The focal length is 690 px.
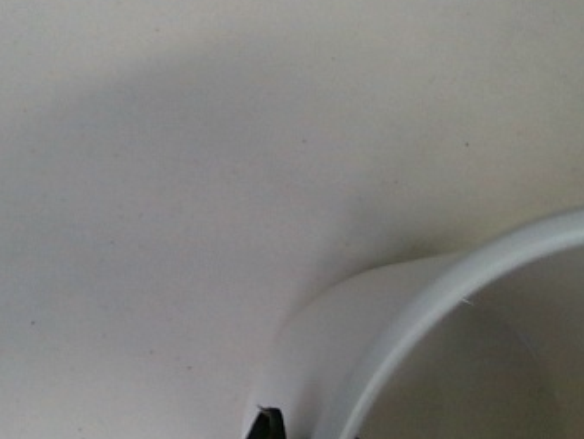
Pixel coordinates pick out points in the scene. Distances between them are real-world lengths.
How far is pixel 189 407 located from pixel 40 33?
10.0 cm

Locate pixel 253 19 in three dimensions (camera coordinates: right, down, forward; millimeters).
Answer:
(-10, -51, 182)

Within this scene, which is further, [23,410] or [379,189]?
[379,189]

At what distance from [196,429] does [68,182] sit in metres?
0.07

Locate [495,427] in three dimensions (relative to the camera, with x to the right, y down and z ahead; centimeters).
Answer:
(5.0, 5.2, 17.2)

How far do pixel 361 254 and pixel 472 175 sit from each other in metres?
0.04

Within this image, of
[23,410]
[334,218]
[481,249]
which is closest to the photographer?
[481,249]

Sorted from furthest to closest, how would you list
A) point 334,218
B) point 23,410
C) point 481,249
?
point 334,218, point 23,410, point 481,249

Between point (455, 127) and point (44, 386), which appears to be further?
point (455, 127)

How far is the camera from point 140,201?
17.0 cm

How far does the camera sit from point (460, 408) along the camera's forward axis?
172 millimetres

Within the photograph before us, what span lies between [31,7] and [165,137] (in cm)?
4.6

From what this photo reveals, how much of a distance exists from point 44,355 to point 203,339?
3.9 centimetres

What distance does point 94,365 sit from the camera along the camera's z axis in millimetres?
162

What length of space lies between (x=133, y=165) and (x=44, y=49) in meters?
0.04

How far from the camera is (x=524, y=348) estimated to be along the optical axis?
0.17 meters

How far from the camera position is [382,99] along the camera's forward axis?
7.28 inches

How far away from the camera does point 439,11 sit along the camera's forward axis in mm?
191

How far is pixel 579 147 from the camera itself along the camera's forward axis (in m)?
0.19

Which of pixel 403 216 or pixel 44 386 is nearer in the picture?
pixel 44 386

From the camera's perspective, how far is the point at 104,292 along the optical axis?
0.542ft

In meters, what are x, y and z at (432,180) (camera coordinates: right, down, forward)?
(0.036, -0.010, 0.184)

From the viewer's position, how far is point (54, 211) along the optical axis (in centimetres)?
16.6
